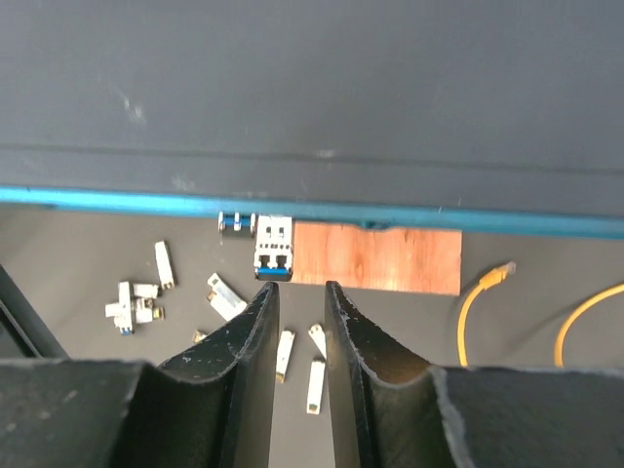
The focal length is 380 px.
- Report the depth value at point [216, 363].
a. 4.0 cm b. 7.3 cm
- b
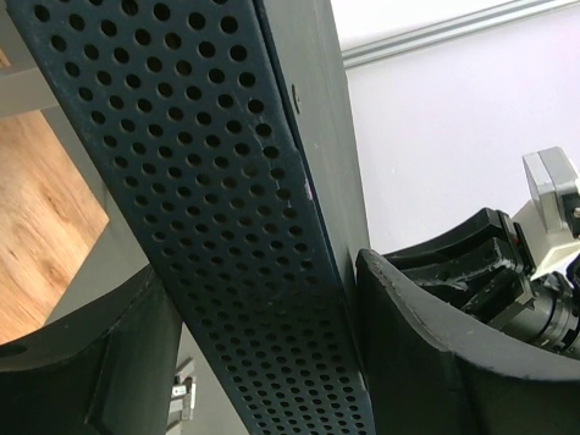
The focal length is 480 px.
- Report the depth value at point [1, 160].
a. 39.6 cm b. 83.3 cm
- a
